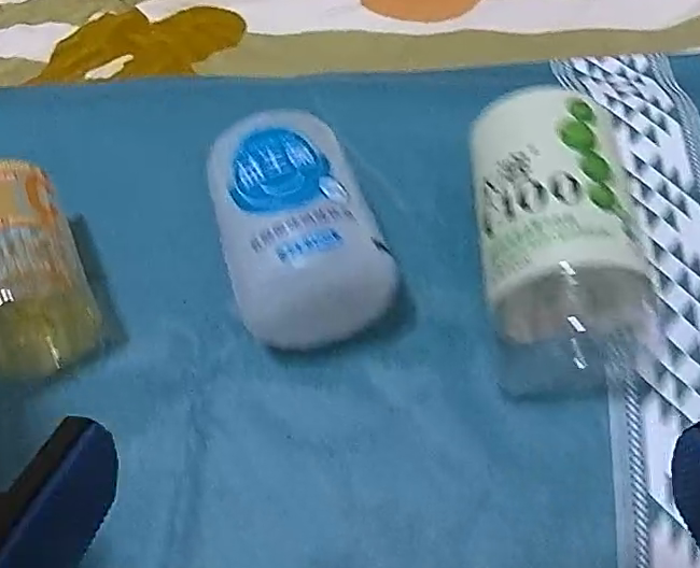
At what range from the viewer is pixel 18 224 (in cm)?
24.7

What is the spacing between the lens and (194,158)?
0.327m

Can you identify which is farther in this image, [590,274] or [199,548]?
[199,548]

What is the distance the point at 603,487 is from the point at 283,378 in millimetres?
132

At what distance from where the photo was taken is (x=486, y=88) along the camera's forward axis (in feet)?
1.108

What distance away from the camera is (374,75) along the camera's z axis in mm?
354

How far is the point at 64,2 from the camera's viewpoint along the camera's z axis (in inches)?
28.85

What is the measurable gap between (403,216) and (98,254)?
0.481 feet

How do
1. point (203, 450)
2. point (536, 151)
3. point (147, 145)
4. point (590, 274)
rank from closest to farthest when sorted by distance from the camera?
point (590, 274) < point (536, 151) < point (203, 450) < point (147, 145)

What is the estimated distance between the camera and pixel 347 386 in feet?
0.850

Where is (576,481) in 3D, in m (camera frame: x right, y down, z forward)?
(0.084, 0.075, 0.231)

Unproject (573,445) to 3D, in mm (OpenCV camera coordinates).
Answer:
(84, 63, 237)

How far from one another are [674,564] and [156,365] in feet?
0.727

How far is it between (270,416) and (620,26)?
1.784 feet

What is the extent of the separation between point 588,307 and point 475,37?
0.469 metres

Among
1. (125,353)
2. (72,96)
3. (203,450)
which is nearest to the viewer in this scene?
(203,450)

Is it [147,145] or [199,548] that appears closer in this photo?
[199,548]

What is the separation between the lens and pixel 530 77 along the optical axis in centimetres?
34.6

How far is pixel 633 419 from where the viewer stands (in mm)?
239

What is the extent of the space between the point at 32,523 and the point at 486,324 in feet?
0.692

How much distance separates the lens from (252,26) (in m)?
0.654

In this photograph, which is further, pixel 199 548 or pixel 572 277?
pixel 199 548

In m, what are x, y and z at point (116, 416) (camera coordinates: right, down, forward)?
(-0.098, 0.056, 0.262)
